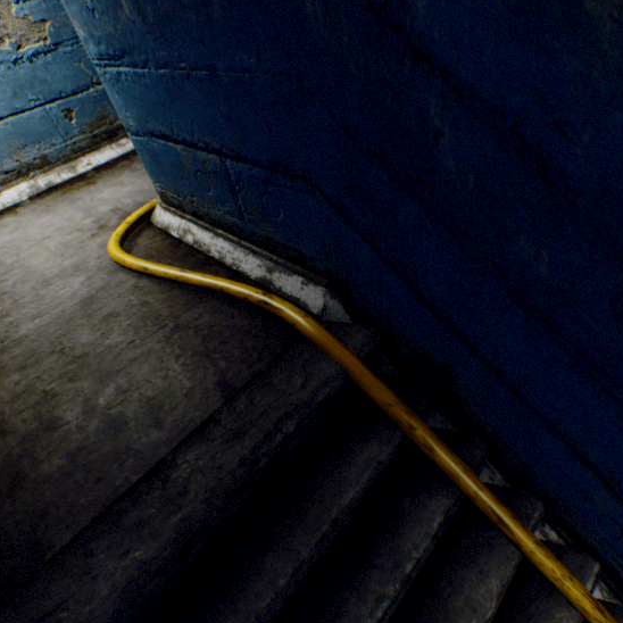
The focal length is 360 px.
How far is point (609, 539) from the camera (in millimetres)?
1298

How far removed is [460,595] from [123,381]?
1546 millimetres

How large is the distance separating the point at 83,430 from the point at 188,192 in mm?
1289

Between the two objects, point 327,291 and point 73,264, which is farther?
point 73,264

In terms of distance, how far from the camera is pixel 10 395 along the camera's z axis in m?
1.62

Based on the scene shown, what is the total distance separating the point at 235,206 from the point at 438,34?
1.17 m

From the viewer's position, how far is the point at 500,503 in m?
1.35

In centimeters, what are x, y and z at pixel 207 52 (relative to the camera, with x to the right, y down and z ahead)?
(-35, -86, 122)

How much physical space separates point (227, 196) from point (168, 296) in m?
0.64

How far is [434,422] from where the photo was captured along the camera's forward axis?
1540mm

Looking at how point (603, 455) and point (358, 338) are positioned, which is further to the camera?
point (358, 338)

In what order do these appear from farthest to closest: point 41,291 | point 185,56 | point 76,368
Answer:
point 41,291, point 76,368, point 185,56

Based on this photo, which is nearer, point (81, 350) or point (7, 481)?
point (7, 481)

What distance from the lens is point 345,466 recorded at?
1.31 meters

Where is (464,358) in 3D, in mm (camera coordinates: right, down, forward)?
(523, 163, 1253)

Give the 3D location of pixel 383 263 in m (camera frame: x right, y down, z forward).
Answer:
(0.24, -0.16, 1.24)

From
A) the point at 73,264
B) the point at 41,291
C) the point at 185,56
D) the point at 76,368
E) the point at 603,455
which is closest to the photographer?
the point at 603,455

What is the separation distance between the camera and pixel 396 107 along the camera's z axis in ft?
2.88

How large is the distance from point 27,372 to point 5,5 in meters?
3.04

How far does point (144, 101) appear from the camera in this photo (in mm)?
1723

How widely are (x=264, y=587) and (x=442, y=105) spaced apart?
1.39 metres

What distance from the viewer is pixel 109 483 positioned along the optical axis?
4.08ft

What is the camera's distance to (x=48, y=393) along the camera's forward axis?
159 cm
